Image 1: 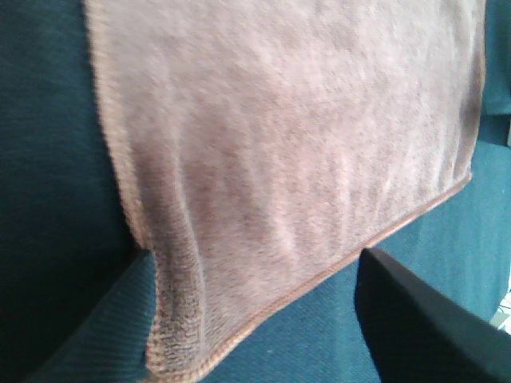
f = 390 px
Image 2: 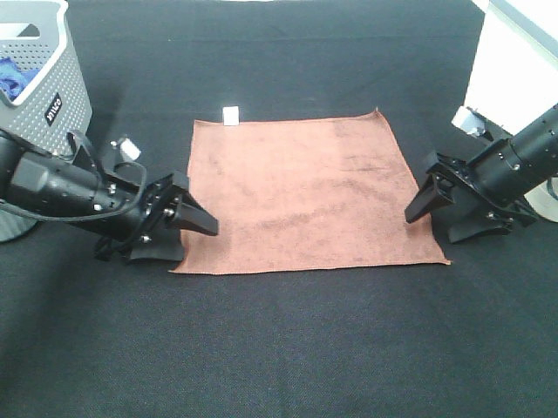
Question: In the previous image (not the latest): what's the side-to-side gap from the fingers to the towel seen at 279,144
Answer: The side-to-side move that centers the gripper on the towel seen at 279,144 is 0.011 m to the right.

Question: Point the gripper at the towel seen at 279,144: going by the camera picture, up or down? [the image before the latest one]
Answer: The gripper, to aim squarely at the towel seen at 279,144, must move in the image up.

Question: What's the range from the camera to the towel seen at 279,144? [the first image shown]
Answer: Judging by eye, the towel seen at 279,144 is 0.161 m from the camera.

